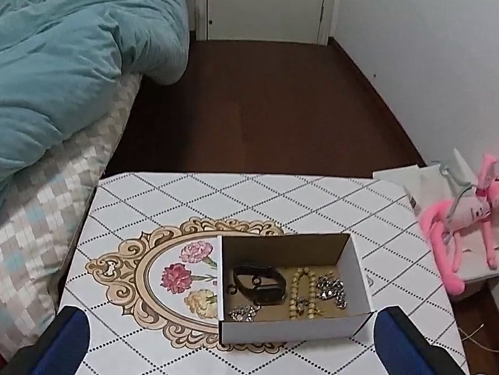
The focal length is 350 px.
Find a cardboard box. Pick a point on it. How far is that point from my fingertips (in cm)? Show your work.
Where the fingertips would meet: pixel (229, 298), depth ≈ 13.1 cm
Cardboard box: pixel (322, 252), depth ≈ 46.7 cm
Forward = object depth - fingertip depth = 46.7 - 13.1 = 33.6 cm
Right of the fingertips ≈ 12.8 cm
Down from the fingertips ≈ 2.8 cm
Straight-line distance = √(forward² + right² + down²) = √(33.6² + 12.8² + 2.8²) = 36.1 cm
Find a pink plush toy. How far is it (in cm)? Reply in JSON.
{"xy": [444, 219], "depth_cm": 84.0}
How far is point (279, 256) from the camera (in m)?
0.467
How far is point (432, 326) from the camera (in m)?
0.415
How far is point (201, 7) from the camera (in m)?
2.009
